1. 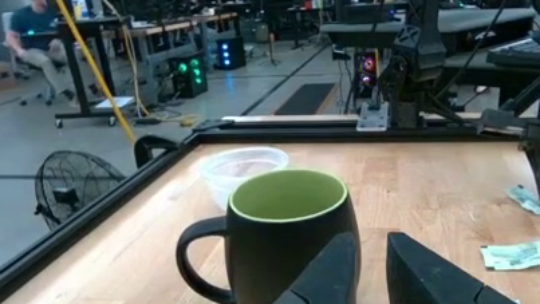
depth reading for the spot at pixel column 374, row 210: 1.6 ft
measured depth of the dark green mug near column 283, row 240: 0.9 ft
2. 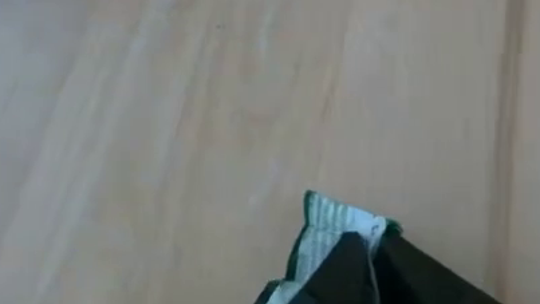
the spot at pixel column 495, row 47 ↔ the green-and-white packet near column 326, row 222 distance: 0.2 ft
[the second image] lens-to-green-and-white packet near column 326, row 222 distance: 0.4 ft
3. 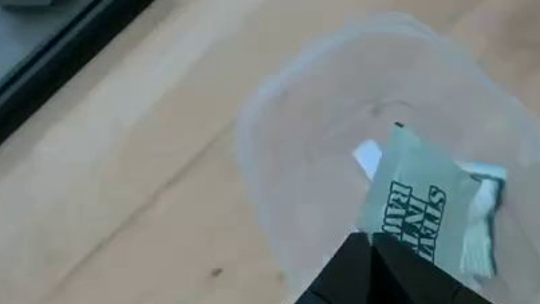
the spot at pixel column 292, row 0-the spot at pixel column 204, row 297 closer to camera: the spot at pixel column 204, row 297
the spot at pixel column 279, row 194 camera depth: 0.7 ft
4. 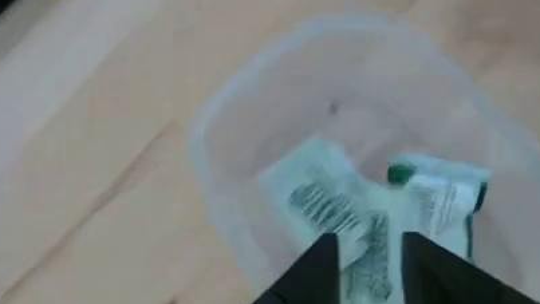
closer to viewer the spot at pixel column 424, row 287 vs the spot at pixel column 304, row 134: the spot at pixel column 424, row 287
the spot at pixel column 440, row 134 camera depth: 0.6 ft
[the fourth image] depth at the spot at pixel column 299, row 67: 0.7 ft
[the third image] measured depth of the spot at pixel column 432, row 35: 0.7 ft
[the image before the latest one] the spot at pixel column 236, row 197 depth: 0.7 ft
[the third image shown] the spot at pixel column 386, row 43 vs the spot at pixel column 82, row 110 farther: the spot at pixel column 82, row 110
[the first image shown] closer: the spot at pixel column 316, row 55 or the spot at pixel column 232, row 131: the spot at pixel column 232, row 131
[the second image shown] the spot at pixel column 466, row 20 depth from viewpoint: 0.4 ft
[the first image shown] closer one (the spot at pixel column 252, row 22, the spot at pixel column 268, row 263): the spot at pixel column 268, row 263
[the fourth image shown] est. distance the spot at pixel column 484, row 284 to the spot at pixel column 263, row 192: 0.4 ft
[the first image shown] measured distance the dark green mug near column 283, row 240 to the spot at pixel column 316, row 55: 19.6 ft
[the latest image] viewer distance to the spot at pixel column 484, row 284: 0.2 ft
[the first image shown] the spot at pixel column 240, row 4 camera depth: 17.3 ft
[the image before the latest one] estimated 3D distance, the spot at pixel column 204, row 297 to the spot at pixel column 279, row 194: 0.2 ft
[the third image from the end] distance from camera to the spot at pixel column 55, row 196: 0.5 ft
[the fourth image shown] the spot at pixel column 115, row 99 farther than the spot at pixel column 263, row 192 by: 0.1 ft
